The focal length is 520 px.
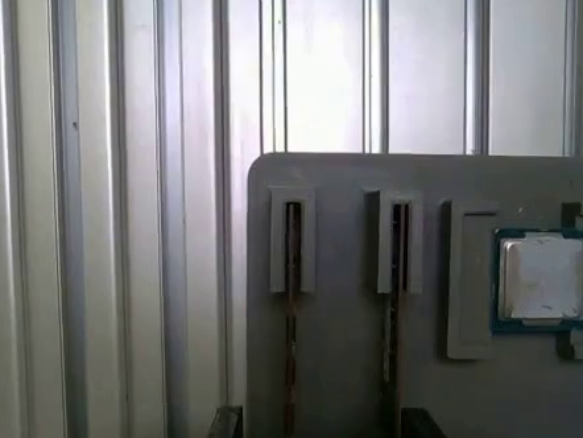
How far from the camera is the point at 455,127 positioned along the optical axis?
0.666 ft

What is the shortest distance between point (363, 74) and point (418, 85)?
2.2 cm

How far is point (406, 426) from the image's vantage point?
13.3cm

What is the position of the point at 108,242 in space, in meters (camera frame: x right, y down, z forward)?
(-0.070, 0.009, 0.199)

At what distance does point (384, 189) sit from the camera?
19.4 centimetres

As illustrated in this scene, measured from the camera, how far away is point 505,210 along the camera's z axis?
0.195 meters

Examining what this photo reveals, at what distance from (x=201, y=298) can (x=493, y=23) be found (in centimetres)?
15.4

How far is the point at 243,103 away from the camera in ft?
0.660

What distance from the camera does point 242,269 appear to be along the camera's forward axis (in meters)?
0.200

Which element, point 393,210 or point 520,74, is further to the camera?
point 520,74

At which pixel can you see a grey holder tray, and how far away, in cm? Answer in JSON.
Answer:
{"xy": [338, 176], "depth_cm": 19.4}

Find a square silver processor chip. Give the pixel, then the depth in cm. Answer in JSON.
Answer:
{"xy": [542, 279], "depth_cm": 18.5}

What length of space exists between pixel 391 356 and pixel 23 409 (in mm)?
144

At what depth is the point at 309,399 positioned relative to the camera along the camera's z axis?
0.192 metres

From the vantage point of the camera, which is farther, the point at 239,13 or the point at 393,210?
the point at 239,13

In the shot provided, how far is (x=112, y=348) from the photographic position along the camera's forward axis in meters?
0.198

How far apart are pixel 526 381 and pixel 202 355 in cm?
12.5

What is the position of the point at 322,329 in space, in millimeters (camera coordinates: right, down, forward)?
(12, 41, 192)
